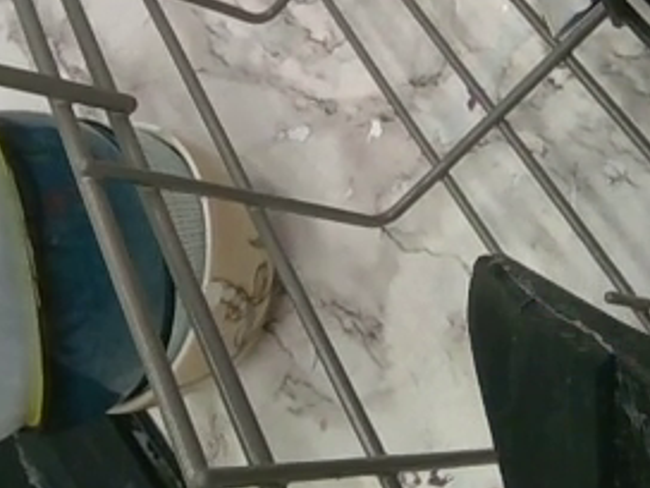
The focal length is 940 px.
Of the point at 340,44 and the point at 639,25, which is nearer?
the point at 639,25

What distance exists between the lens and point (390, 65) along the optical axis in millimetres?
379

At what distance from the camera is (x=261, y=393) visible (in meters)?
0.41

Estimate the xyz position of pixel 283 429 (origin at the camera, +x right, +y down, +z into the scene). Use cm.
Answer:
(-1.8, 7.6, 39.5)

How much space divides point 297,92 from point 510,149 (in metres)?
0.11

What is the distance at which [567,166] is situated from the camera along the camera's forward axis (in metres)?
0.33

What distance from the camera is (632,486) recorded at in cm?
9.4

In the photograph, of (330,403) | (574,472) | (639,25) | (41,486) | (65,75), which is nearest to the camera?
(574,472)

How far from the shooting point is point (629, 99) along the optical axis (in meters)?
0.31

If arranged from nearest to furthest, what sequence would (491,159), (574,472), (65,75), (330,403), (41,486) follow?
(574,472)
(491,159)
(330,403)
(41,486)
(65,75)

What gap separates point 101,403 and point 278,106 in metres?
0.16

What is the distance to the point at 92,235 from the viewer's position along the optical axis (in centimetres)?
30.9

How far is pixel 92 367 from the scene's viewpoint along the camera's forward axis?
0.32 metres

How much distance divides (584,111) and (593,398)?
236mm

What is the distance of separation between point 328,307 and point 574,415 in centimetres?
27.8

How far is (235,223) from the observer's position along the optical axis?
0.36 m

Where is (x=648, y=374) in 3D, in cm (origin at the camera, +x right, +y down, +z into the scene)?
(3.2, 1.3, 9.8)

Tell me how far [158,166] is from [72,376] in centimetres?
8.8

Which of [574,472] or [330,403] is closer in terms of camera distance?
[574,472]

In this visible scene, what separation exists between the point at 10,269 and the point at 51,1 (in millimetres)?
322

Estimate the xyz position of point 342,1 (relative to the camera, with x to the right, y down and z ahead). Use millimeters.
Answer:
(8, -105, 400)

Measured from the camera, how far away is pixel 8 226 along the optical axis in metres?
0.29

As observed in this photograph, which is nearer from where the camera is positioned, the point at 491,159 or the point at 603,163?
the point at 603,163
